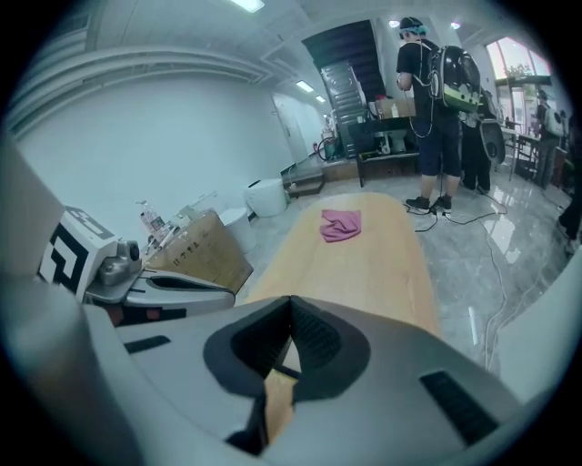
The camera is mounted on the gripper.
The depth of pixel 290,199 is 215.9 centimetres.
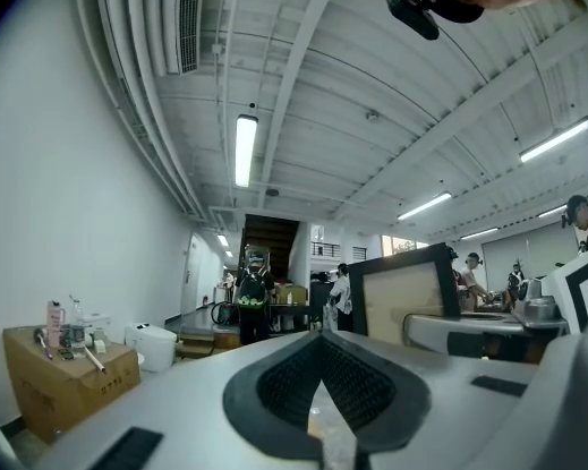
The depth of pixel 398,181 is 244.6 centimetres.
